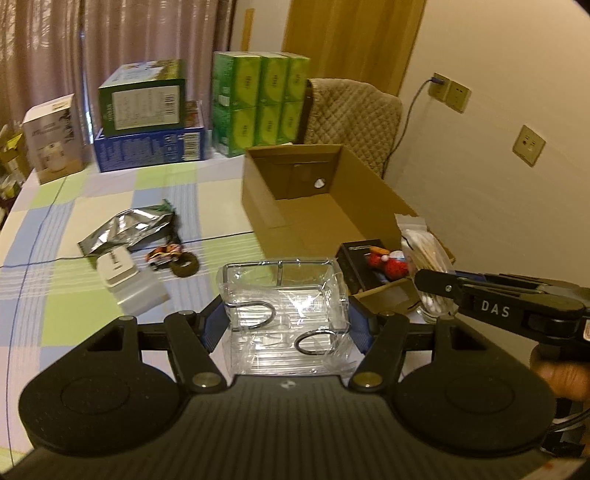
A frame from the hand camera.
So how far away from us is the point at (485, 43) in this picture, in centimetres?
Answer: Around 52.0 cm.
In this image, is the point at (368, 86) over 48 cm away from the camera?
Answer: yes
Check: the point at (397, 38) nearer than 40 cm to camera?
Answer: no
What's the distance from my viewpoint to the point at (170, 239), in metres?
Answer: It's 0.433 m away.
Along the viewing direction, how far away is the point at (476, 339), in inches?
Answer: 2.7 in.
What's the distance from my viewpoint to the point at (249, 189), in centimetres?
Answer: 48.2 cm from the camera.
